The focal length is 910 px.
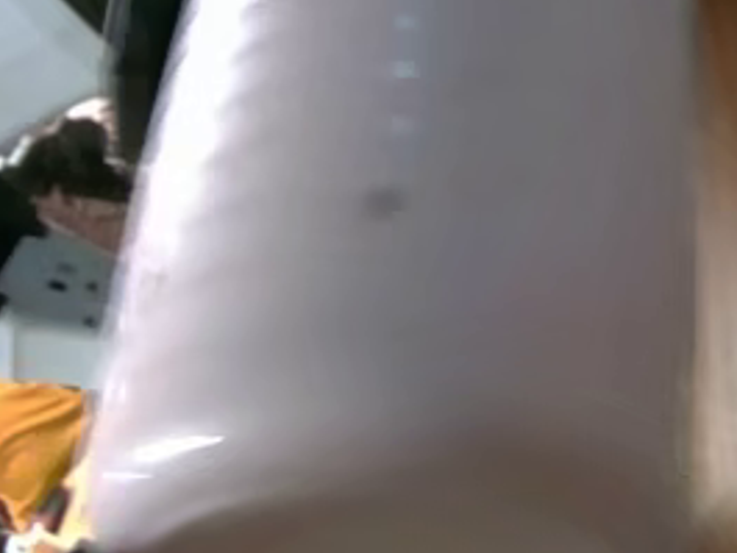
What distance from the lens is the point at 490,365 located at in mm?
70

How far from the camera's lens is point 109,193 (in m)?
0.47

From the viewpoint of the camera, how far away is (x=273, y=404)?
0.234 ft

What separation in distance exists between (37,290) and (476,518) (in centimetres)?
40.3

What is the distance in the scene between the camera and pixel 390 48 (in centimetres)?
8.5

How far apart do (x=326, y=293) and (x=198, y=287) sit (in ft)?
0.04

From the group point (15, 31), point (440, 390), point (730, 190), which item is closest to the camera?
point (440, 390)

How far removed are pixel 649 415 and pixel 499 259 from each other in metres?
0.02

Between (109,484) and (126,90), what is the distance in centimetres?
5.7

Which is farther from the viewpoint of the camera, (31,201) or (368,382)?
(31,201)

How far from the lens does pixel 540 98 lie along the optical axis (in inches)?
3.26

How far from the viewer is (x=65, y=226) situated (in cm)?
46.3

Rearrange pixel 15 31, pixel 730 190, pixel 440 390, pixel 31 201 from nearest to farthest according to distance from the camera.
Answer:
pixel 440 390, pixel 15 31, pixel 31 201, pixel 730 190

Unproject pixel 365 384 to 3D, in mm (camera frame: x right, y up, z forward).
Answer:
(0, -8, 70)

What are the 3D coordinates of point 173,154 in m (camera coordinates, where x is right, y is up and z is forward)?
(-0.018, 0.012, 0.094)

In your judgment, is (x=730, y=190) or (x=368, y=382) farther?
(x=730, y=190)

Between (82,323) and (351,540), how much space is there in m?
0.39

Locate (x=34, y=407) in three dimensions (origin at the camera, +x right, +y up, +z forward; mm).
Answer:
(-725, -292, 2222)

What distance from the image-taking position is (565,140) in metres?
0.08

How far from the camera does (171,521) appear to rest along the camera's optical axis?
7.6 cm

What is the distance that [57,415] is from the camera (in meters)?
2.22

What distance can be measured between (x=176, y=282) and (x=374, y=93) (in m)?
0.02

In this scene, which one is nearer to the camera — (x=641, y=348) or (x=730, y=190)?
(x=641, y=348)
